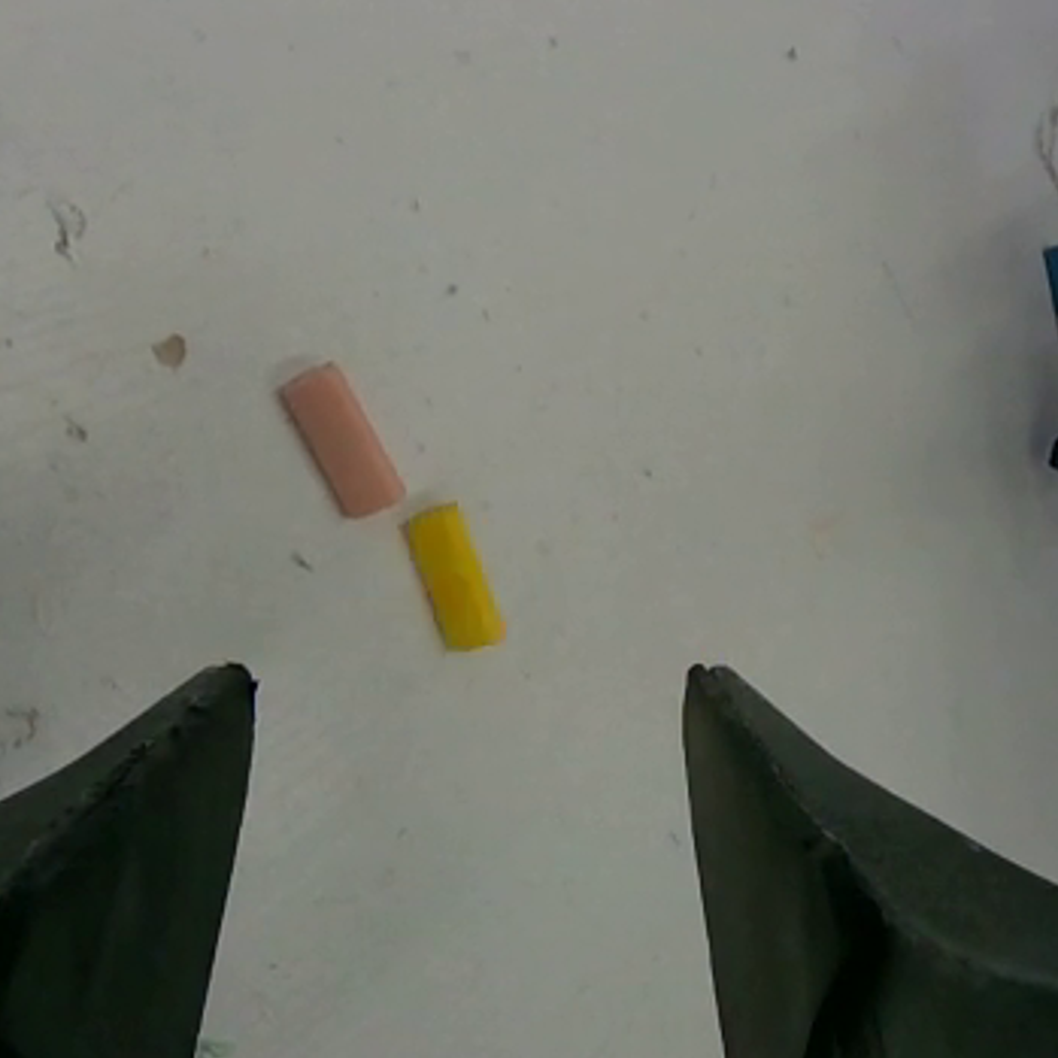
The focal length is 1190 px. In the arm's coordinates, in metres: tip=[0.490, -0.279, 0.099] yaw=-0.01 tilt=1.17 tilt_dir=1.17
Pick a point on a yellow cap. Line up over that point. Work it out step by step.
Yellow cap: at (447, 559)
Spot straight below the gripper: (175, 683)
Gap right in the image ≈ 0.058 m
Gap up in the image ≈ 0.027 m
Image right, in the arm's axes = (cos(yaw), sin(yaw)) = (cos(-0.01), sin(-0.01)) = (1.000, -0.010)
Image up, in the arm's axes = (-sin(yaw), cos(yaw)) = (0.010, 1.000)
Move = gap right × image right + gap up × image up = 0.058 × (1.000, -0.010) + 0.027 × (0.010, 1.000) = (0.058, 0.026) m
Goal = tip + move = (0.490, -0.279) + (0.058, 0.026) = (0.548, -0.253) m
Length of the move = √(0.058² + 0.026²) = 0.064 m
Lined up before the move (within 0.02 m)? 0.064 ≥ 0.02, so no
